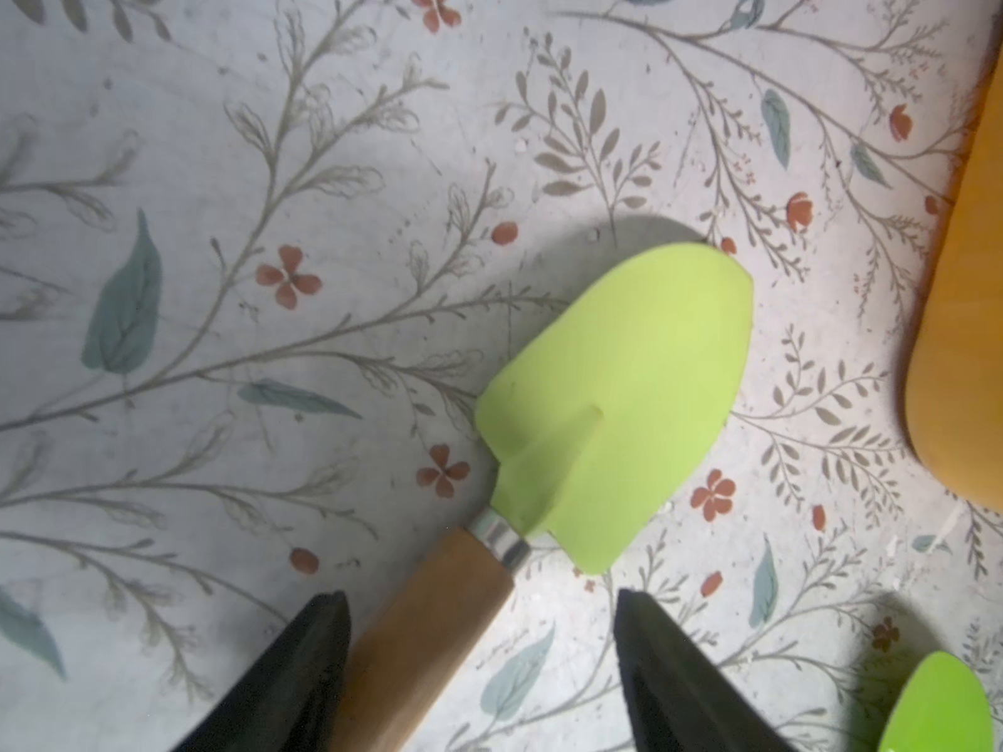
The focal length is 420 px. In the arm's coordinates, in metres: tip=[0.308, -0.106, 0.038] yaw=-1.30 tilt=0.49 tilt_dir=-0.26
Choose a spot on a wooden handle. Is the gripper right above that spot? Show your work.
Wooden handle: pixel (427, 637)
Spot straight below the gripper: (470, 603)
Error right in the picture ≈ -0.011 m
Error up in the picture ≈ -0.005 m
Picture right, in the arm's axes = (cos(yaw), sin(yaw)) = (cos(-1.30), sin(-1.30)) = (0.267, -0.964)
Picture up, in the arm's axes = (-sin(yaw), cos(yaw)) = (0.964, 0.267)
Move = error right × picture right + error up × picture up = -0.011 × (0.267, -0.964) + (-0.005) × (0.964, 0.267) = (-0.008, 0.009) m
New position = tip + move = (0.308, -0.106) + (-0.008, 0.009) = (0.300, -0.097) m
Distance to move = √((-0.008)² + 0.009²) = 0.012 m
Lined up (within 0.02 m)? 0.012 < 0.02, so yes
